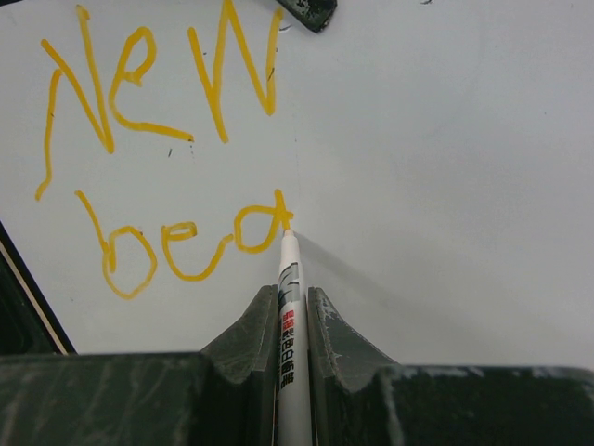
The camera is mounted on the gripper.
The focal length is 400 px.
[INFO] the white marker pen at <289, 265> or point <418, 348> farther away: point <418, 348>
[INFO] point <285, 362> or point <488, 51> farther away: point <488, 51>
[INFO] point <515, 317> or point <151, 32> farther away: point <515, 317>
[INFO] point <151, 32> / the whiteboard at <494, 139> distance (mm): 137
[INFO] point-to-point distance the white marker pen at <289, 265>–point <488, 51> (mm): 107
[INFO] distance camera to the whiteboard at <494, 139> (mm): 158
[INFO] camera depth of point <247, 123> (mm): 162
